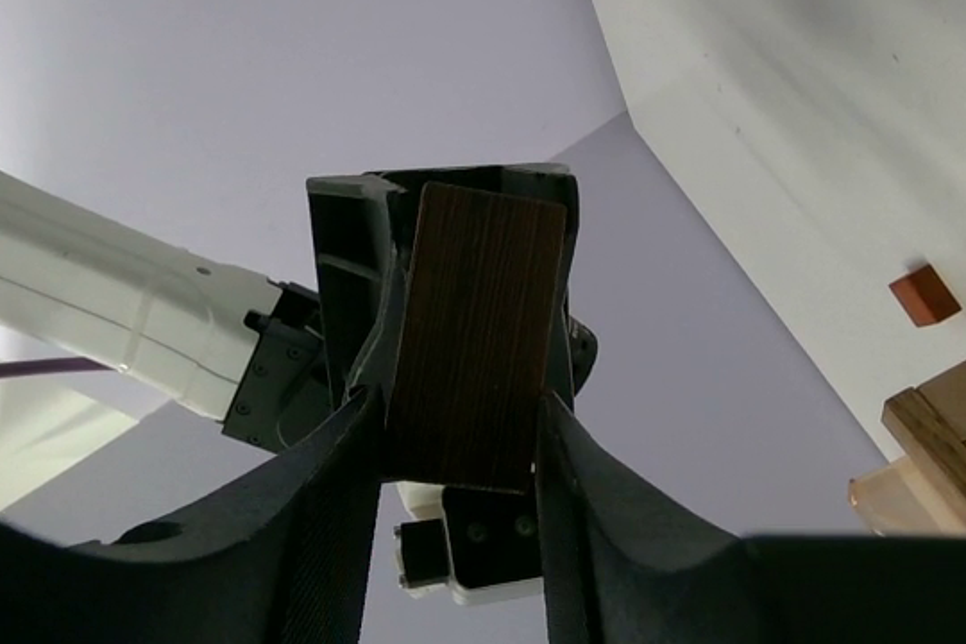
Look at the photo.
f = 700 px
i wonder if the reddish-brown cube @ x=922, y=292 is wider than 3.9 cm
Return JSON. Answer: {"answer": false}
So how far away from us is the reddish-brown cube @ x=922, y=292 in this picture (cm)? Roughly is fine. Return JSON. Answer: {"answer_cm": 38}
